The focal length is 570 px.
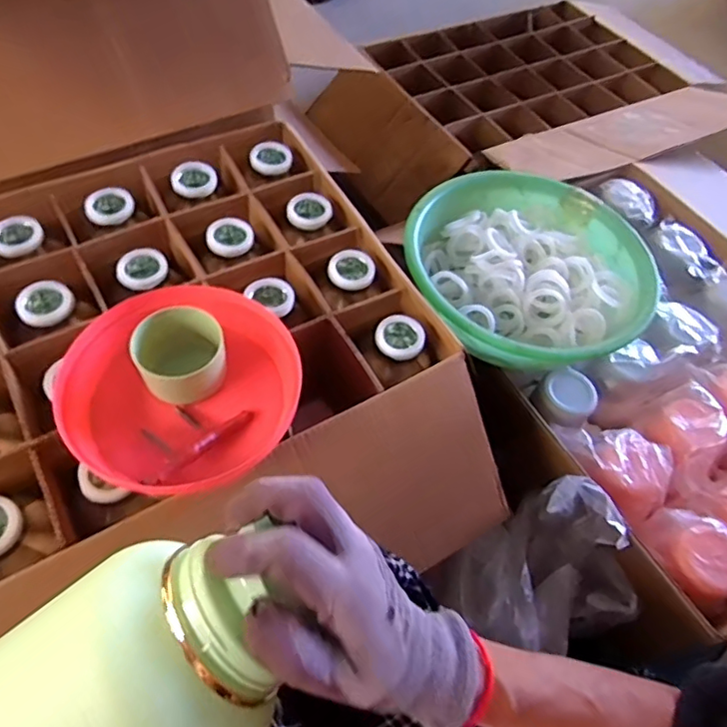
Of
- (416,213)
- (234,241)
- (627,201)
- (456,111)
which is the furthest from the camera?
(456,111)

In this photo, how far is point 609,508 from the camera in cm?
69.0

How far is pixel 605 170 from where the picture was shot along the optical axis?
1.094 metres

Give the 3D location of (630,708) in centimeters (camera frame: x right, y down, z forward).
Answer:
(15.9, 20.5, 33.8)

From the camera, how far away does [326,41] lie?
1146 millimetres

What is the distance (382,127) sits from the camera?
1.334 meters

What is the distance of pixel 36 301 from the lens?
64.5 cm

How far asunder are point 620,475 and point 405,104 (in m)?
0.930

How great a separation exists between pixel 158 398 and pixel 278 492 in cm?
34.8

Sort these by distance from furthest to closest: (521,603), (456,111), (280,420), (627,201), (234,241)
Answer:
(456,111)
(627,201)
(234,241)
(521,603)
(280,420)

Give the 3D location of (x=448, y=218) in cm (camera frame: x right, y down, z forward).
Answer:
(13.1, -22.3, 87.3)

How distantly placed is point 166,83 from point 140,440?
0.539 m

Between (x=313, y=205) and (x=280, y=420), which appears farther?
(x=313, y=205)

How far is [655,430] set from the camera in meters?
0.831

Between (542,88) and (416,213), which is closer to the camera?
(416,213)

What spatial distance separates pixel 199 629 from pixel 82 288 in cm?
55.0

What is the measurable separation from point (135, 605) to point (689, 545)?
68.4cm

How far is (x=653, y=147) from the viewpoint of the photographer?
1.188m

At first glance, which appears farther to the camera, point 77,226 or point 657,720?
point 77,226

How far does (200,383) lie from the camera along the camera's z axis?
589 millimetres

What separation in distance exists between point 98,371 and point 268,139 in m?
0.465

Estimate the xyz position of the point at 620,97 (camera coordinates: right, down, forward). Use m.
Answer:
(0.630, -0.652, 1.390)

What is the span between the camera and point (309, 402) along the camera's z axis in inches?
33.11
